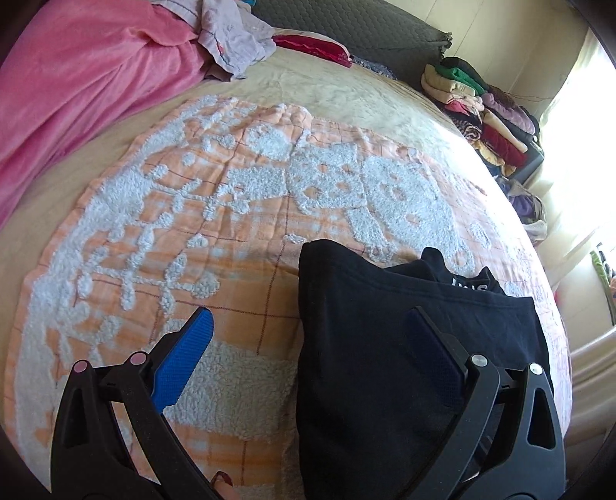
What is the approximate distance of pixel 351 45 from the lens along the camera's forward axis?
123.0 cm

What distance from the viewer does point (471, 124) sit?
111.8cm

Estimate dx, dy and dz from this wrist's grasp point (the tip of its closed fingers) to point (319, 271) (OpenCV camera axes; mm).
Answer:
(8, -17, 29)

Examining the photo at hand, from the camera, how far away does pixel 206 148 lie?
25.4 centimetres

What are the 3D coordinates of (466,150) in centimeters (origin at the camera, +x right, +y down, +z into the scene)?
(64.1, -38.5, 74.4)

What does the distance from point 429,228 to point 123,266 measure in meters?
0.367

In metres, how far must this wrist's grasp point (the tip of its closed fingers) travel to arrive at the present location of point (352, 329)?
0.047

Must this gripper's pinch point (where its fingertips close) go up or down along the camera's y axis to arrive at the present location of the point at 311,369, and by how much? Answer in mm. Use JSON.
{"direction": "down", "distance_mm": 40}

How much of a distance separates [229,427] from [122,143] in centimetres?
36.0

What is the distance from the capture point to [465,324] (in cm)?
20.7

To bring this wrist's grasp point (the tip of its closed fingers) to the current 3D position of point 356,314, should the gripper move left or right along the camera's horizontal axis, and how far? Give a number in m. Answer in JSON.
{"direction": "right", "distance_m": 0.036}

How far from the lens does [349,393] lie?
0.421 ft

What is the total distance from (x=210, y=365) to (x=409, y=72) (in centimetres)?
203.3

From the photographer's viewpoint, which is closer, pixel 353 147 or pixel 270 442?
pixel 270 442

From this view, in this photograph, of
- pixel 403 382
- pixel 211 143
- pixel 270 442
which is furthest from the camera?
pixel 211 143

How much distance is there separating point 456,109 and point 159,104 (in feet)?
5.246

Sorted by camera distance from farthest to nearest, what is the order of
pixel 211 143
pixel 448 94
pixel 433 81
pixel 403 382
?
1. pixel 433 81
2. pixel 448 94
3. pixel 211 143
4. pixel 403 382

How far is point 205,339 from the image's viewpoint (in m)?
0.099

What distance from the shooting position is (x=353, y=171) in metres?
0.327

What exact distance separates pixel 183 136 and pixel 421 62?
1918 mm

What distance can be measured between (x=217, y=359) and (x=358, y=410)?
0.327ft

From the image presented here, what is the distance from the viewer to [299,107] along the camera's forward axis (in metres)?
0.372

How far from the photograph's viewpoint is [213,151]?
257mm

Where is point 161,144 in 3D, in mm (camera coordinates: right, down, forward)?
(-188, -130, 245)

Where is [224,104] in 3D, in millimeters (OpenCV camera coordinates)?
(-144, -245, 343)

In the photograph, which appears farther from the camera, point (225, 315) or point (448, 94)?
point (448, 94)

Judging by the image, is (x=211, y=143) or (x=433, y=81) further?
(x=433, y=81)
